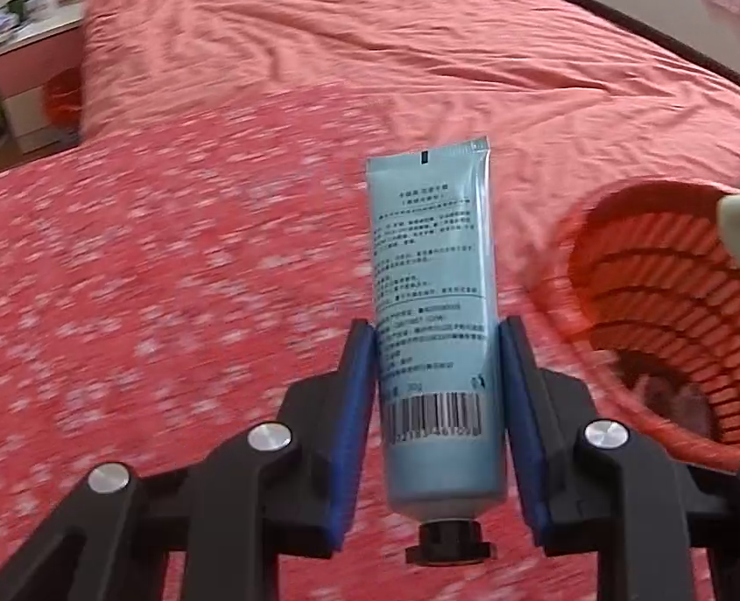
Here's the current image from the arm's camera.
> Give me the range from the camera to the surface at [628, 38]. (in centimetres) Tell me briefly.
Approximately 123.1 centimetres.
> What's the length of the vector from the surface at [672, 100] to the surface at [242, 85]? (in centimetres) Tell me briefly.
Roughly 93.0 centimetres.
> Need to know the nearer one: the surface at [289, 17] or the surface at [93, 107]. Tell me briefly.
Closer: the surface at [93, 107]
> Depth order question: does the surface at [672, 100] come after the surface at [353, 290] going away from the camera?
Yes
> Which of the surface at [385, 10] and the surface at [242, 85] is the camera farther from? Answer in a sentence.
It would be the surface at [385, 10].
> Give the 3D distance separating the surface at [385, 10] and the surface at [353, 290]. (in centimetres) Tell me briefly.
130.7 centimetres or so.
